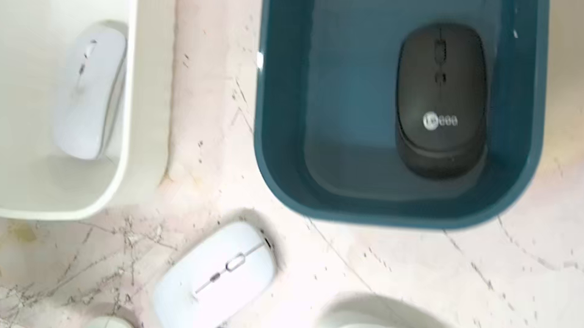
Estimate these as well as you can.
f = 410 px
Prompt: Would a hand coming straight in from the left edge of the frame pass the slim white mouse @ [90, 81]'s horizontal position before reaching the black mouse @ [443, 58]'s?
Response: yes

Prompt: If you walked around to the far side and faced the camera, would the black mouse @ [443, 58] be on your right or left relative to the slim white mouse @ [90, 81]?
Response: left

